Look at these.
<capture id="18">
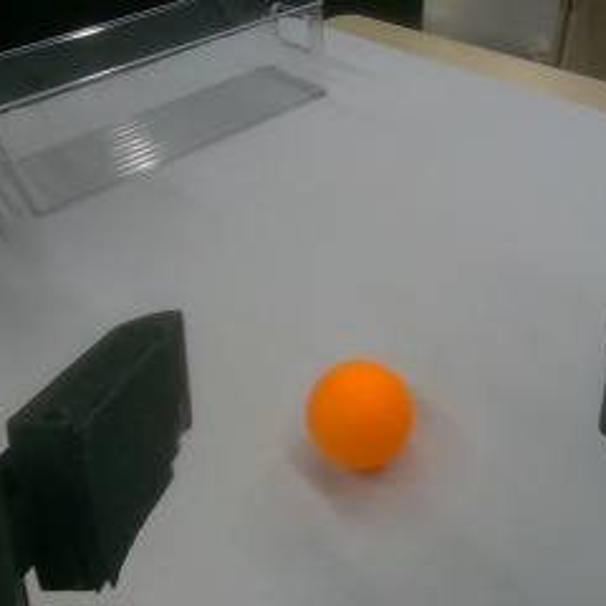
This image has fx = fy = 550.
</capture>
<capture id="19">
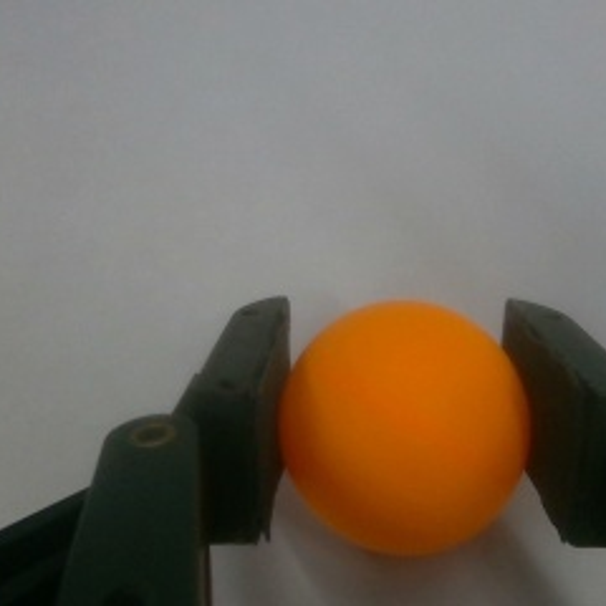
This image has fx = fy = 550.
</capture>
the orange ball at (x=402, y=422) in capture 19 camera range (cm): 6.9
